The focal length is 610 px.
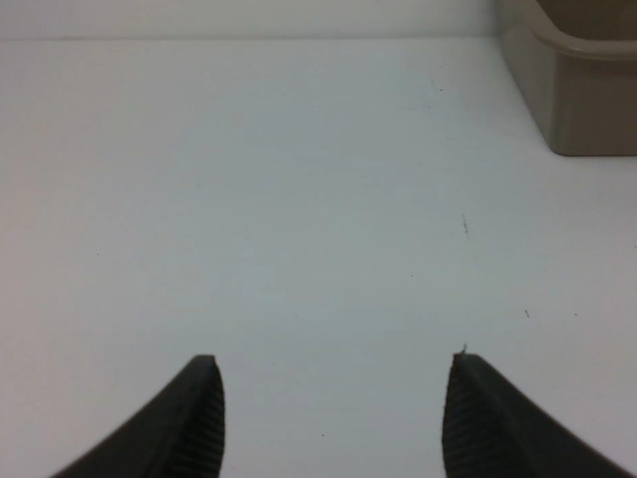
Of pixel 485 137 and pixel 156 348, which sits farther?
pixel 485 137

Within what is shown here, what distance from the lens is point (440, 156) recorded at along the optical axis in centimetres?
42.3

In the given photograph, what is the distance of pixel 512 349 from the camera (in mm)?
299

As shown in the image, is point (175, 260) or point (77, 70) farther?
point (77, 70)

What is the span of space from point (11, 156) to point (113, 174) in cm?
7.6

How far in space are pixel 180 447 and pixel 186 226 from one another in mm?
289

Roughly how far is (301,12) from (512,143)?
0.24 metres

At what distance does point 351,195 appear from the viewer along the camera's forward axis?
1.278 feet

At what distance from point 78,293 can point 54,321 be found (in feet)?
0.07

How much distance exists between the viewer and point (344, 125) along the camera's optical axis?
0.45m

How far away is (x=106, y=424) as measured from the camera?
10.52 inches

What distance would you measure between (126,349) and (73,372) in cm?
2.5

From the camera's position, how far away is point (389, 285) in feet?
1.09

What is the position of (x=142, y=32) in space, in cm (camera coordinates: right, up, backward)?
(-16.1, 18.9, -56.6)

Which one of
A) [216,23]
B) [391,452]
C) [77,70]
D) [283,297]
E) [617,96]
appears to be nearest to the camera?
[391,452]

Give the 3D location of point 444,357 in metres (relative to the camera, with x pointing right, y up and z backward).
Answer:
(0.061, -0.058, -0.296)

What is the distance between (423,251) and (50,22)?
41.7cm

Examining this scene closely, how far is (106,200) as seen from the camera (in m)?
0.39

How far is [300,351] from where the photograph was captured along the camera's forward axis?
0.30 meters

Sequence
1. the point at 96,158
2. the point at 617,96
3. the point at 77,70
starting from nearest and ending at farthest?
1. the point at 617,96
2. the point at 96,158
3. the point at 77,70

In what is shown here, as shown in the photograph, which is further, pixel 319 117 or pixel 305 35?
pixel 305 35

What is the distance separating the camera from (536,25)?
358 millimetres

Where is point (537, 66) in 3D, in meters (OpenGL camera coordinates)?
(0.146, 0.115, -0.411)
